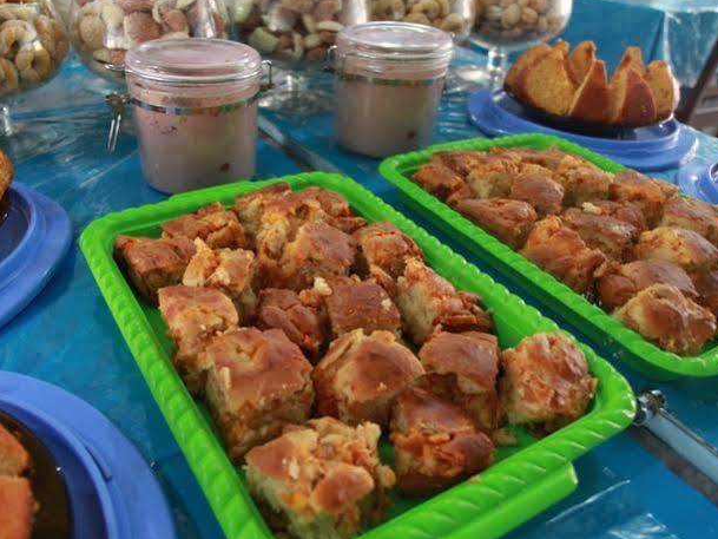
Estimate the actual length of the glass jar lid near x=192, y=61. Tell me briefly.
12.4 centimeters or so.
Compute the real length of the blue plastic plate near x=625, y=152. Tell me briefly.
Probably 26.5 centimeters.
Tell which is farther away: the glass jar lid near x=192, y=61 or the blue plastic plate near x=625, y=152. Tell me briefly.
Probably the blue plastic plate.
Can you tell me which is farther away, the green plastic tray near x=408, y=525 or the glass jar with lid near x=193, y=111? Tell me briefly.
Probably the glass jar with lid.
